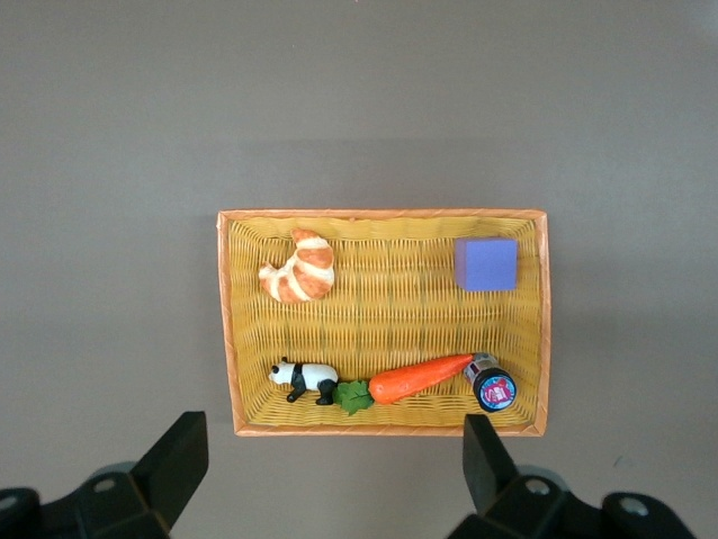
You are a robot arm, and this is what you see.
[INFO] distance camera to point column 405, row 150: 57.3 cm
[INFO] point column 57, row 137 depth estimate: 57.8 cm
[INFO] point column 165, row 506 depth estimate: 12.0 cm
